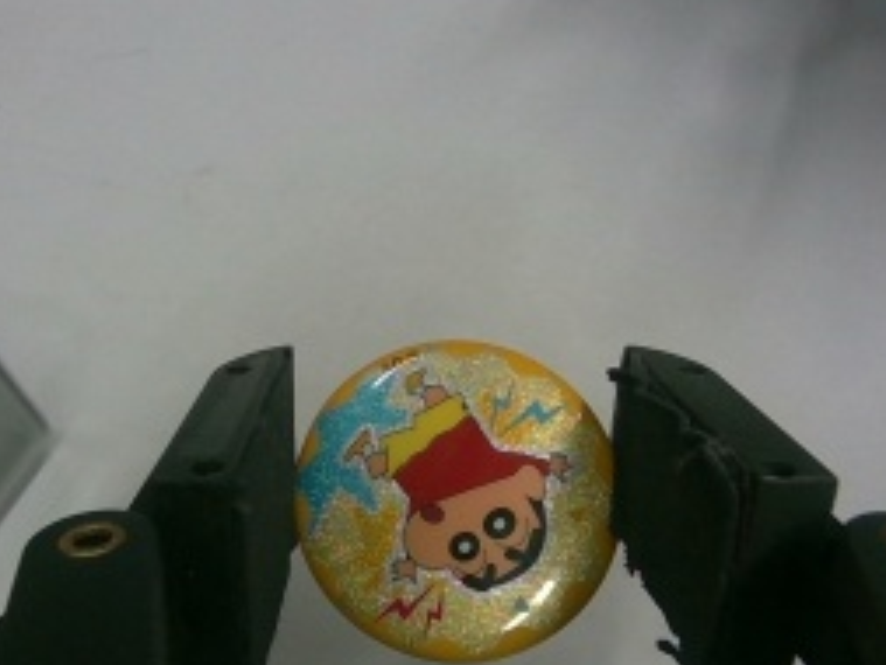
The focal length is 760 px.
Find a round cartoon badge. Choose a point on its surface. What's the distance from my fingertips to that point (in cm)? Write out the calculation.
Where the fingertips would meet: at (453, 395), depth ≈ 11.2 cm
Round cartoon badge: at (453, 460), depth ≈ 9.0 cm
Forward = object depth − fingertip depth = 9.0 − 11.2 = -2.2 cm
Right of the fingertips ≈ -0.2 cm
Down from the fingertips ≈ 0.7 cm
Total distance = √(forward² + right² + down²) = √((-2.2)² + (-0.2)² + 0.7²) = 2.3 cm
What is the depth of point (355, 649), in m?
0.147
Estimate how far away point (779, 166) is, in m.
0.208
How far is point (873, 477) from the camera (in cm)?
16.2
